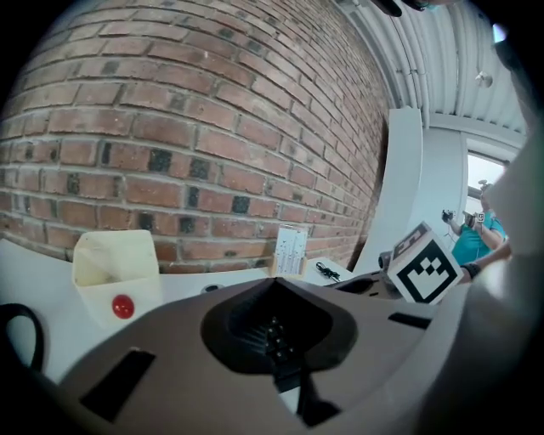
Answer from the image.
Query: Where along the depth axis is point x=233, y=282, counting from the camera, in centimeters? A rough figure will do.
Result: 27 centimeters
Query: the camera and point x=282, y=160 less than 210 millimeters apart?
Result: nope
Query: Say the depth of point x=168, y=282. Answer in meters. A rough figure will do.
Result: 0.20 meters
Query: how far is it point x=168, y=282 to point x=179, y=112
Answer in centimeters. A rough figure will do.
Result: 33 centimeters
